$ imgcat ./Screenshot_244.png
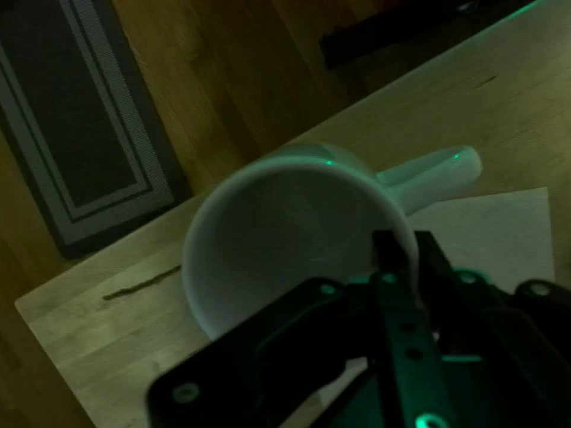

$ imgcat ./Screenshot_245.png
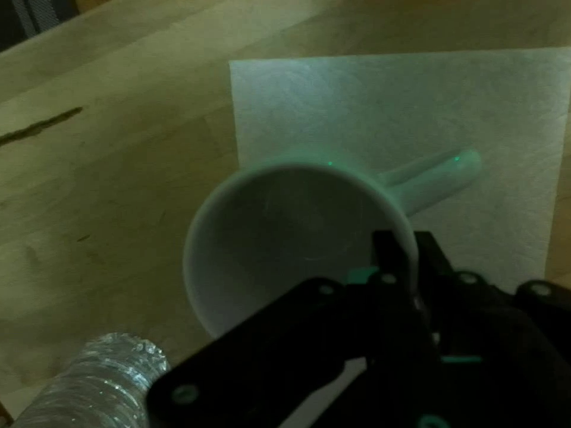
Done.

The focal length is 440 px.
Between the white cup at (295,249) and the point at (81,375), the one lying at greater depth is the point at (81,375).
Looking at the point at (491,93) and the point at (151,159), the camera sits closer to the point at (491,93).
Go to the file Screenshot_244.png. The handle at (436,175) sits seventeen centimetres from the camera.
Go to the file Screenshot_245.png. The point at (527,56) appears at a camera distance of twenty-one centimetres.
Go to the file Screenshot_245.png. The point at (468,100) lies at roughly twenty-two centimetres from the camera.
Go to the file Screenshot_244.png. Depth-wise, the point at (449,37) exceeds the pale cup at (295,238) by eighty-five centimetres.
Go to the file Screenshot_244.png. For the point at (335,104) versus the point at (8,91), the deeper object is the point at (8,91).
